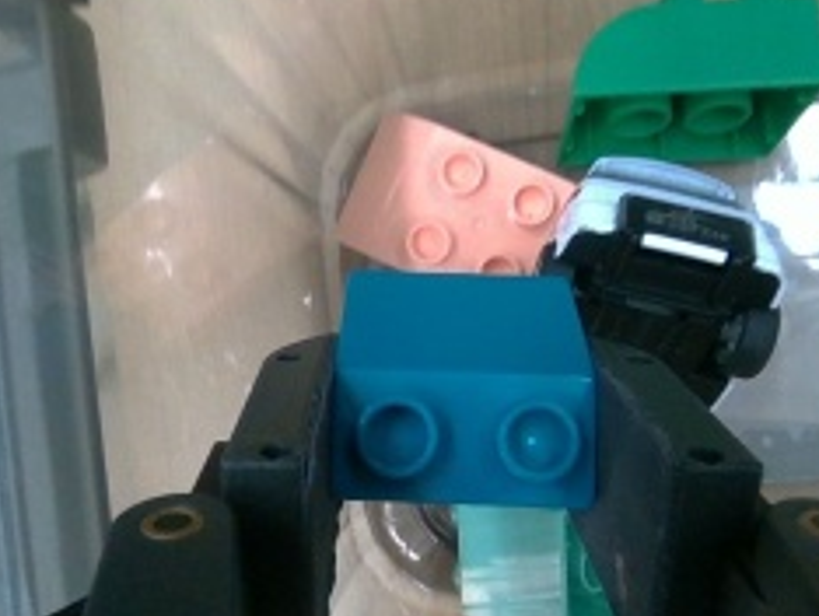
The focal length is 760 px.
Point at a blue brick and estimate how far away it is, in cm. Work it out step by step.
Location: (463, 414)
Opposite edges: (338, 384), (593, 394)
Span in the image = sqrt((593 - 338)**2 + (394 - 384)**2) = 255 px
Actual span ~ 3.2 cm
Distance from the camera = focal length * actual span / span in the image = 760 * 3.2 / 255 = 9.5 cm
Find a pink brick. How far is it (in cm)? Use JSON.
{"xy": [446, 194], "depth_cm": 16.2}
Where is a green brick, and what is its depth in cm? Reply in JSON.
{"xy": [698, 78], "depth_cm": 14.6}
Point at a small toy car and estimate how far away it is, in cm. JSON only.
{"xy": [663, 271], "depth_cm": 13.2}
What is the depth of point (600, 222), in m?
0.131
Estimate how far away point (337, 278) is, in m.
0.190
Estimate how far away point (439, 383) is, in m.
0.094
